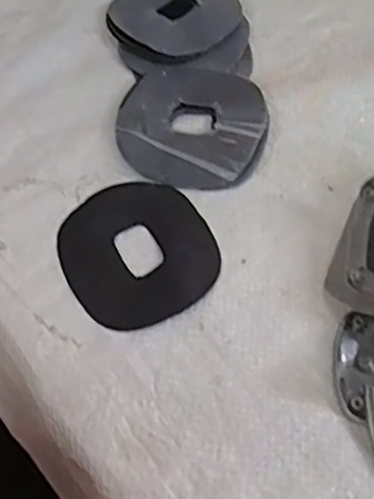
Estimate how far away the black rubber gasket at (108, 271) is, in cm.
32.2
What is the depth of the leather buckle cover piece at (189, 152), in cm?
36.1
